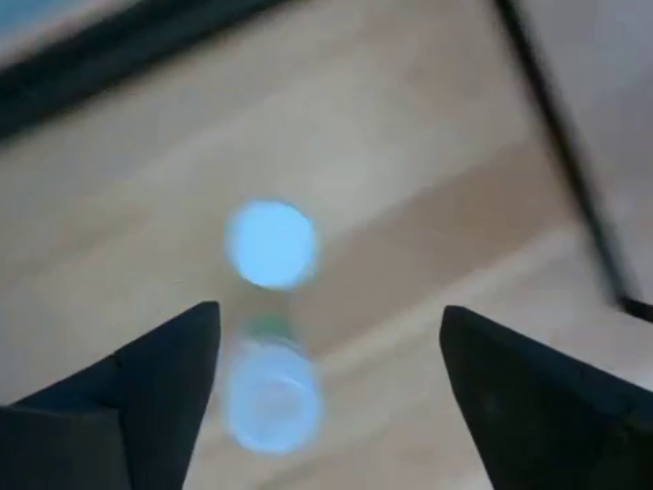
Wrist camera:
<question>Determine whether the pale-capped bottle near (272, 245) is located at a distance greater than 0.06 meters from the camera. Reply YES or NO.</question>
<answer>YES</answer>
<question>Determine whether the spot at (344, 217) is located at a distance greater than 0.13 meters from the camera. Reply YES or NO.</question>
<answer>YES</answer>
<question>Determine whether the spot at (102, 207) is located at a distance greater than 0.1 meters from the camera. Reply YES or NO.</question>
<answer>YES</answer>
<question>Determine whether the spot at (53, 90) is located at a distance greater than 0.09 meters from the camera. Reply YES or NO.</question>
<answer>YES</answer>
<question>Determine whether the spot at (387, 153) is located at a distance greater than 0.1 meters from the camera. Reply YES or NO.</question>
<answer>YES</answer>
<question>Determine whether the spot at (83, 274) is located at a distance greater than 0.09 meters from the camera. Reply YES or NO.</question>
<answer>YES</answer>
